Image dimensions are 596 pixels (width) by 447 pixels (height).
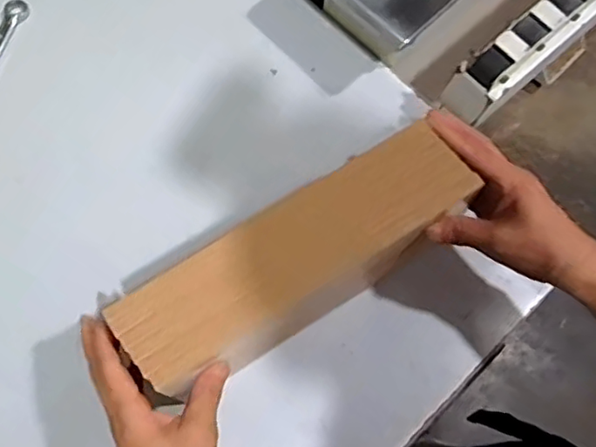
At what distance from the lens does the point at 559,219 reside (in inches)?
19.06

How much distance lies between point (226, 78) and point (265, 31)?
0.067 metres

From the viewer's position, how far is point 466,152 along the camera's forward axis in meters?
0.499

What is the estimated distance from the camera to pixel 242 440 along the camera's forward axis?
570 mm

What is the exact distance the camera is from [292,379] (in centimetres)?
59.0

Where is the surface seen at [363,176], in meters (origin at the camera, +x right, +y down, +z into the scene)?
(0.053, -0.038, 0.498)

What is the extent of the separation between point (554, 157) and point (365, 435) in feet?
4.264

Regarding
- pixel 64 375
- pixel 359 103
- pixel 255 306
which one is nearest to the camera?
pixel 255 306

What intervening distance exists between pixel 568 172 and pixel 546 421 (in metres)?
0.643

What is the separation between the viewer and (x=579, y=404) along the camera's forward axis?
1.443 meters

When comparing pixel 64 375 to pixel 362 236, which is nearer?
pixel 362 236

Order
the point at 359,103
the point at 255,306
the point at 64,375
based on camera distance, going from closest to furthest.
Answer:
the point at 255,306 → the point at 64,375 → the point at 359,103

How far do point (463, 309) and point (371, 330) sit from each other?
0.092 metres

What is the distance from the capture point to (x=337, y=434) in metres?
0.578

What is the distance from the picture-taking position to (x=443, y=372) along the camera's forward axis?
23.11 inches

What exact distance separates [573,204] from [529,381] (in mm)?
479

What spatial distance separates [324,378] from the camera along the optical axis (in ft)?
1.935

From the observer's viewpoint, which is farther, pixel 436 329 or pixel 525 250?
pixel 436 329

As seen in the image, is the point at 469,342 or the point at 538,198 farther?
the point at 469,342

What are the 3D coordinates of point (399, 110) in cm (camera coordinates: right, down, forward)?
(10.7, -12.1, 65.8)

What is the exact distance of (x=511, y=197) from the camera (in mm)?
495

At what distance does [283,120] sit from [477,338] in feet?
0.983

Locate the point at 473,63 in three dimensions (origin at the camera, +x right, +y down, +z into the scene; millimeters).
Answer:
(165, -151, 588)
